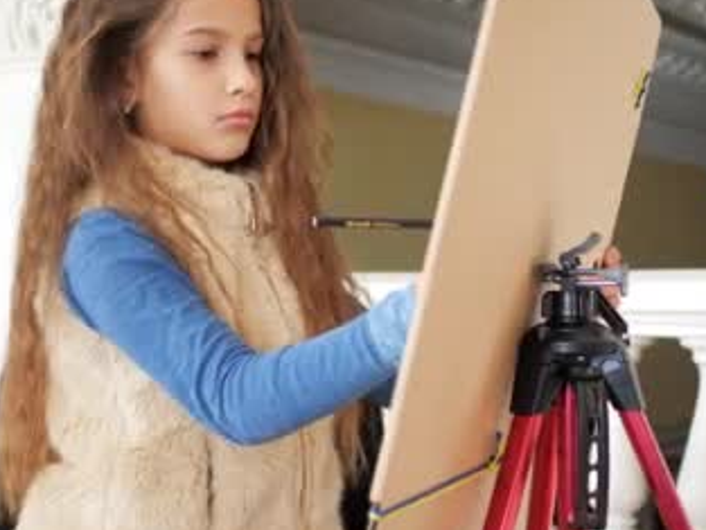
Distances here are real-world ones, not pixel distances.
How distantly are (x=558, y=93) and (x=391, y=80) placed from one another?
3.43 meters

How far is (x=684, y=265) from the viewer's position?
5023mm

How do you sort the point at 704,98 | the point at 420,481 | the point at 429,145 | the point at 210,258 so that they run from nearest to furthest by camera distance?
the point at 420,481
the point at 210,258
the point at 429,145
the point at 704,98

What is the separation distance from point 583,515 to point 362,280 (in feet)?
4.04

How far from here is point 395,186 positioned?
4.14m

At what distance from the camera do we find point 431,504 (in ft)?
2.13

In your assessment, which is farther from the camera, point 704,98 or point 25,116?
point 704,98

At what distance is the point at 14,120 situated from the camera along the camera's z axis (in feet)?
8.42

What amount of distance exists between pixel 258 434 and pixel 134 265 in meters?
0.19

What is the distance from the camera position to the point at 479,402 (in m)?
0.69

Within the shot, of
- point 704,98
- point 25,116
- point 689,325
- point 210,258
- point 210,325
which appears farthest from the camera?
point 704,98

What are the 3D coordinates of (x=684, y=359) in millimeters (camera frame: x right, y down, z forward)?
(1302, 374, 3567)

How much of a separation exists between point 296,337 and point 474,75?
0.49 meters

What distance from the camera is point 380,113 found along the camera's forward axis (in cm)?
408

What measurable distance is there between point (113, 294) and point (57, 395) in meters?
0.21

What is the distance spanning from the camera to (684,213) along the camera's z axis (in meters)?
5.04

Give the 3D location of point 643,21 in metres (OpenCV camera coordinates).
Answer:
(0.28, -0.24, 0.89)

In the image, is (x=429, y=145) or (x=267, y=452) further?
(x=429, y=145)

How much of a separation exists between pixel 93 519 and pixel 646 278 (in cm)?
89

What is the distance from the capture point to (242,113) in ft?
3.01

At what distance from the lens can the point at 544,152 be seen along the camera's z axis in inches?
27.0

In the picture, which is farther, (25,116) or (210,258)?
(25,116)

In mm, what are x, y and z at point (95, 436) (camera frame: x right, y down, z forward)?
(-235, 159, 911)
